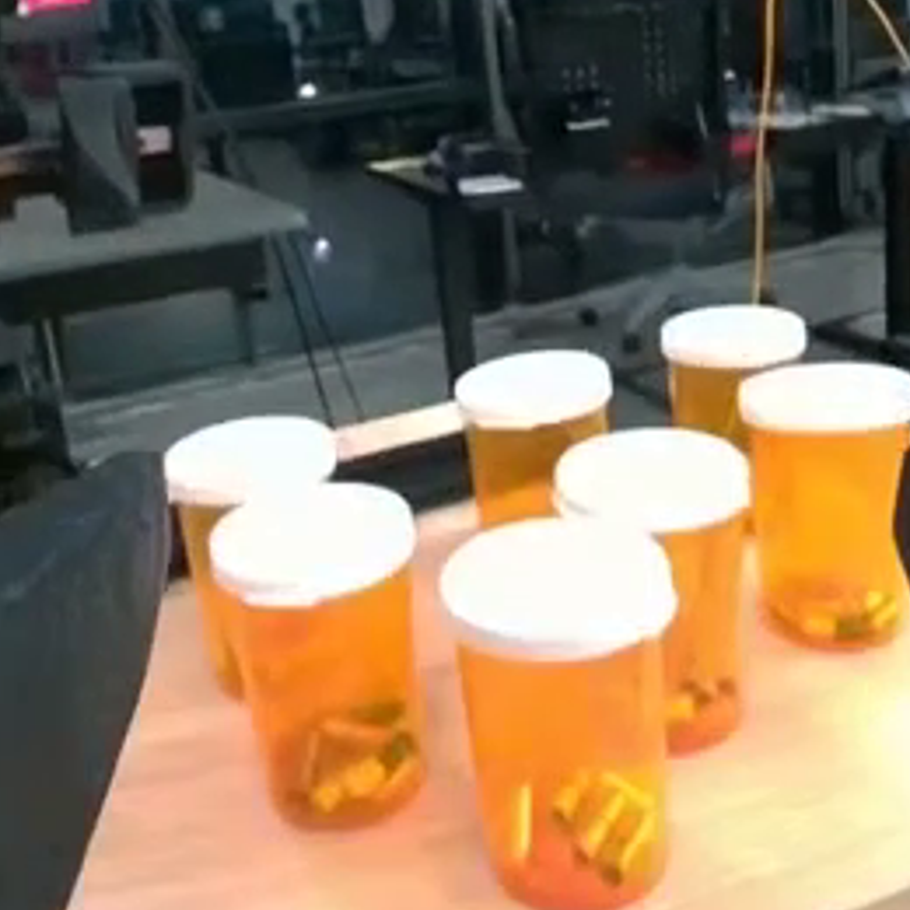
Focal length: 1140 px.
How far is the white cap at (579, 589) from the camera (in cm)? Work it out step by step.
True size ≈ 4.5 cm
Edge pixels: (442, 589), (673, 589)
Size in pixels = 673 - 442 = 231 px
Distance = focal length · true size / size in pixels = 1140 · 4.5 / 231 = 22.2 cm
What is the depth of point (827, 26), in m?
4.256
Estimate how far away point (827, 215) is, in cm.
438.5
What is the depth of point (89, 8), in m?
1.053
